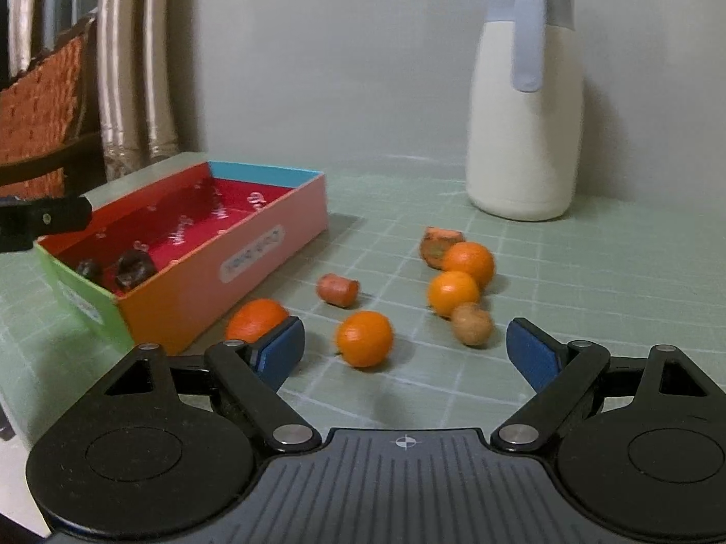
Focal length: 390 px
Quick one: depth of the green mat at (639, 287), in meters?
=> about 0.279 meters
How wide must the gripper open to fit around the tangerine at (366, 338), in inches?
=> about 1.3 inches
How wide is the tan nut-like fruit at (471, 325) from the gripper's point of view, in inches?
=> about 1.1 inches
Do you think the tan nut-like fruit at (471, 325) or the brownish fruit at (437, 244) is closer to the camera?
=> the tan nut-like fruit
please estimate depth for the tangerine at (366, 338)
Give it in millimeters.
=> about 202 millimeters
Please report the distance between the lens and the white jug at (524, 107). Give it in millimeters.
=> about 345 millimeters
